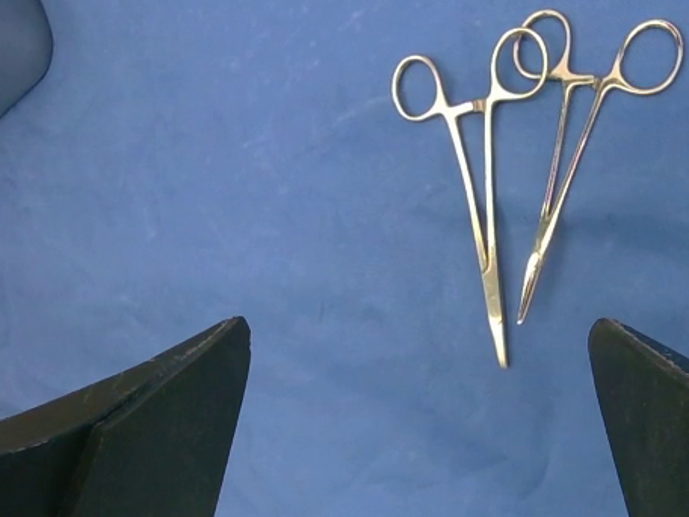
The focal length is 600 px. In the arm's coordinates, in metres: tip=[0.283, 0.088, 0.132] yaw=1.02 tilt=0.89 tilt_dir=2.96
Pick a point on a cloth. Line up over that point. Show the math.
Cloth: at (209, 162)
Spot straight below the gripper: (530, 289)
Offset right in the image: about -0.172 m
Offset up in the image: about 0.060 m
Image right, in the arm's axes = (cos(yaw), sin(yaw)) = (cos(1.02), sin(1.02)) = (0.523, 0.852)
Image up, in the arm's axes = (-sin(yaw), cos(yaw)) = (-0.852, 0.523)
Move = offset right * image right + offset up * image up = -0.172 * (0.523, 0.852) + 0.060 * (-0.852, 0.523) = (-0.141, -0.115) m
Target = tip + move = (0.283, 0.088) + (-0.141, -0.115) = (0.142, -0.027) m
Distance to move = sqrt((-0.141)^2 + (-0.115)^2) = 0.182 m
Lined up already (within 0.02 m)? 0.182 >= 0.02, so no
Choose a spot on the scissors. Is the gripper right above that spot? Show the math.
Scissors: at (484, 105)
Spot straight below the gripper: (530, 289)
Offset right in the image: about -0.019 m
Offset up in the image: about 0.077 m
Image right, in the arm's axes = (cos(yaw), sin(yaw)) = (cos(1.02), sin(1.02)) = (0.523, 0.852)
Image up, in the arm's axes = (-sin(yaw), cos(yaw)) = (-0.852, 0.523)
Move = offset right * image right + offset up * image up = -0.019 * (0.523, 0.852) + 0.077 * (-0.852, 0.523) = (-0.076, 0.024) m
Target = tip + move = (0.283, 0.088) + (-0.076, 0.024) = (0.207, 0.112) m
Distance to move = sqrt((-0.076)^2 + 0.024^2) = 0.080 m
Lined up (within 0.02 m)? 0.080 >= 0.02, so no
